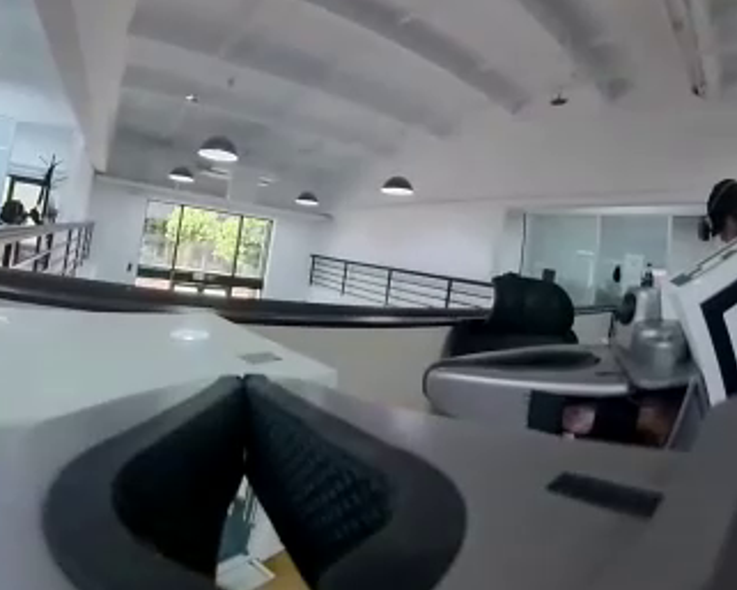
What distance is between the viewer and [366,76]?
4.13m

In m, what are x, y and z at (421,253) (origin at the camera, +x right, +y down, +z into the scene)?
(0.898, -0.676, 6.105)

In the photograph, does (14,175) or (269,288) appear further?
(269,288)

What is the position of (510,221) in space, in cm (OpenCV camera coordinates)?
(238.1, -111.0, 587.8)

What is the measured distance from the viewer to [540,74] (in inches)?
157.67

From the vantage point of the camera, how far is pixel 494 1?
271.2cm

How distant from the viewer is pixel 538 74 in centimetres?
402.9

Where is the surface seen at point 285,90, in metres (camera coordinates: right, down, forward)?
(-0.999, -2.832, 4.194)

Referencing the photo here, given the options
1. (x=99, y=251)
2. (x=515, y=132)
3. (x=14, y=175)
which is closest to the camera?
(x=14, y=175)

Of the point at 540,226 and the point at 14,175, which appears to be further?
the point at 540,226

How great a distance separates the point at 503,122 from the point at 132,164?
19.970 feet

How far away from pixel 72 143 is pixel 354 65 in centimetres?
388.9

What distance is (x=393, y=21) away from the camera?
10.004 ft

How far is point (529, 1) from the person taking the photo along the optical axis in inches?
97.10

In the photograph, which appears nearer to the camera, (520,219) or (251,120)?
(251,120)

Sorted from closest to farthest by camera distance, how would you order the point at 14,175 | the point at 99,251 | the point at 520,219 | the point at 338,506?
1. the point at 338,506
2. the point at 14,175
3. the point at 99,251
4. the point at 520,219

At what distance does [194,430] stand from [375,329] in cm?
81.5

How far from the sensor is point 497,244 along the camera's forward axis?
5852mm

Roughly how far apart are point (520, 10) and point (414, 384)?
11.903 feet

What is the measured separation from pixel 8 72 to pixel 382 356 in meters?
5.13

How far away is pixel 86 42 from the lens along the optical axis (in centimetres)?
120.4

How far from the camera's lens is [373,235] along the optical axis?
6.23 m

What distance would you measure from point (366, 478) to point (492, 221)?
6221 millimetres
